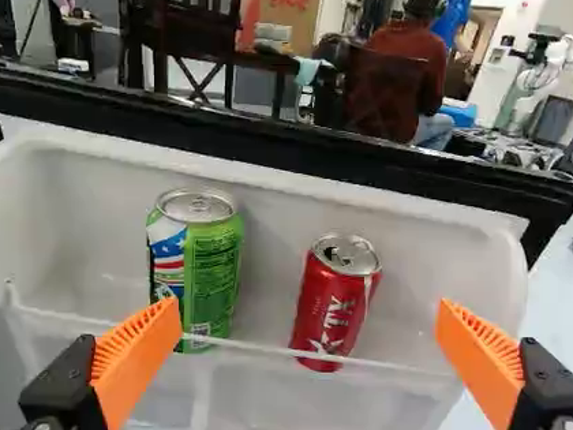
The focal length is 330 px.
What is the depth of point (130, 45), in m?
2.00
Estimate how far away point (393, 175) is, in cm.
23.9
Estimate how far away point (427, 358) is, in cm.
29.3
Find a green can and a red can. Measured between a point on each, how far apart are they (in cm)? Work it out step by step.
Green can: pixel (197, 265), depth ≈ 20.6 cm
Red can: pixel (336, 303), depth ≈ 22.4 cm
Offset in the image plane ≈ 9.4 cm
Depth offset = 22.4 - 20.6 = 1.8 cm
Distance = √(offset in the image plane² + depth offset²) = √(9.4² + 1.8²) = 9.6 cm
